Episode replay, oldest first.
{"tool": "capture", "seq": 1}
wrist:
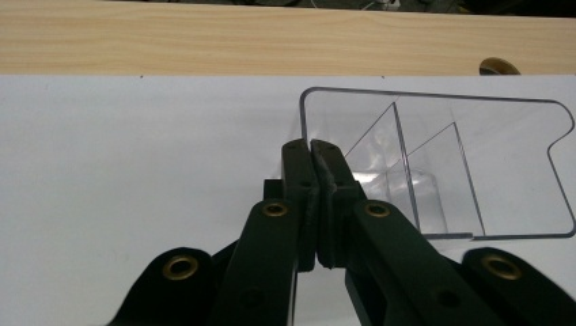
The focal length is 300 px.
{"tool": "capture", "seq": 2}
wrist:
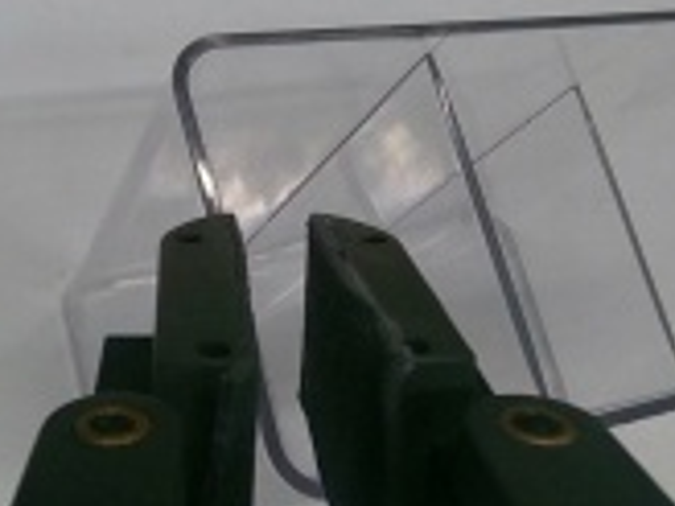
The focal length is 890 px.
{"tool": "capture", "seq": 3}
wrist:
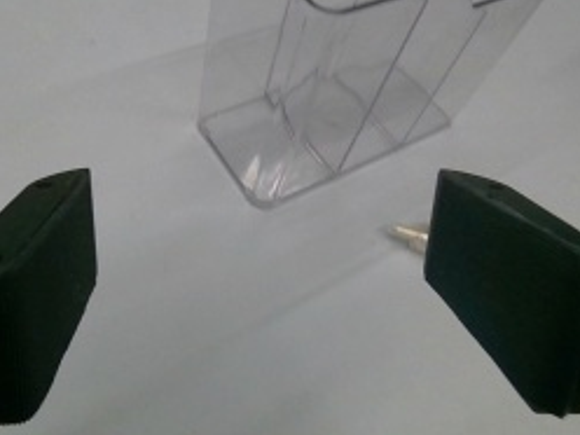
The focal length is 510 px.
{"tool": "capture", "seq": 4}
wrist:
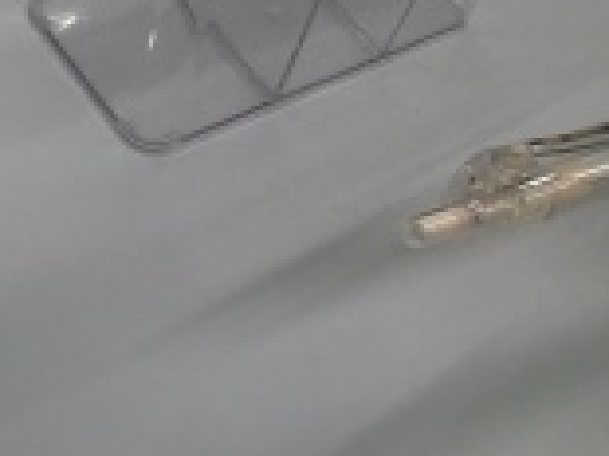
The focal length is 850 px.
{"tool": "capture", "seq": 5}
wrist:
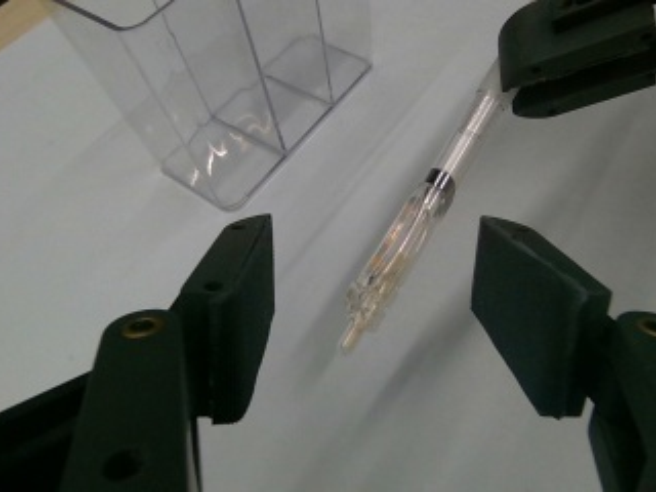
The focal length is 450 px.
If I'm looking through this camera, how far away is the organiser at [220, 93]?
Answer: around 17.7 centimeters
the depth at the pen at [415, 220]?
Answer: around 13.7 centimeters
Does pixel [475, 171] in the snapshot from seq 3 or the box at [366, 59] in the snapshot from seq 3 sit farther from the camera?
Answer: pixel [475, 171] in the snapshot from seq 3
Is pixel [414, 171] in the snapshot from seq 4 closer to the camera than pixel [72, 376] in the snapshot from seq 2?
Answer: no
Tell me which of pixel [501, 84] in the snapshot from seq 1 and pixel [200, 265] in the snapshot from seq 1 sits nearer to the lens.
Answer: pixel [200, 265] in the snapshot from seq 1
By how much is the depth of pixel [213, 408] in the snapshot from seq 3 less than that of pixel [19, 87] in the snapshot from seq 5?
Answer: 12.2 centimeters
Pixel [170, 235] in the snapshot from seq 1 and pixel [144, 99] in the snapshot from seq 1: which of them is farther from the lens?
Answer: pixel [144, 99] in the snapshot from seq 1
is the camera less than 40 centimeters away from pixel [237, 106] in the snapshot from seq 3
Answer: yes
